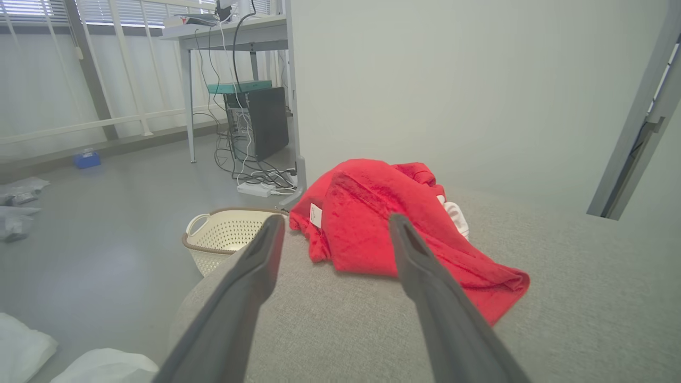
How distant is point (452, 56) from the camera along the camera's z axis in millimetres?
653

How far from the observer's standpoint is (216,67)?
5.987 ft

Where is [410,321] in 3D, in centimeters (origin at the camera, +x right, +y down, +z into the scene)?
(6.3, 10.8, 23.2)

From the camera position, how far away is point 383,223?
293mm

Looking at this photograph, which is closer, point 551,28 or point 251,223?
point 551,28

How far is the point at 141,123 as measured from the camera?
1.835 metres

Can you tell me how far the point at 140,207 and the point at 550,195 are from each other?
1.490 metres

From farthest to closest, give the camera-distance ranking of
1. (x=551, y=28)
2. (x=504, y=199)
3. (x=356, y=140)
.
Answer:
(x=356, y=140) > (x=551, y=28) > (x=504, y=199)

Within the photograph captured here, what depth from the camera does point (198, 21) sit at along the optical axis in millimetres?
1060

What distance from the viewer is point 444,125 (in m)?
0.727

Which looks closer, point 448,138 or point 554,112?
point 554,112

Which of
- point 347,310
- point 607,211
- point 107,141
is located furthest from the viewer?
point 107,141

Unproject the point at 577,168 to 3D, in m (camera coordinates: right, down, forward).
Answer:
(0.572, -0.079, 0.607)

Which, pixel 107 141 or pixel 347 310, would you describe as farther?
pixel 107 141

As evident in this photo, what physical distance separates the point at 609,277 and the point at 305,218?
0.344 meters

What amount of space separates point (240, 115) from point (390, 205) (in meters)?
1.331

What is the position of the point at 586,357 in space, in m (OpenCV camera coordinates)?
(0.194, 0.123, 0.192)

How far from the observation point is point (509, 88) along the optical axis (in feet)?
2.027

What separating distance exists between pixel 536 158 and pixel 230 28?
3.668ft

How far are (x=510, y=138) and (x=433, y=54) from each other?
0.964 ft

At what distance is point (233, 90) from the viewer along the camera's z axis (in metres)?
1.293

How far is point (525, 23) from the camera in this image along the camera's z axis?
557mm

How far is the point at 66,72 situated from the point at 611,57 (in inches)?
94.90
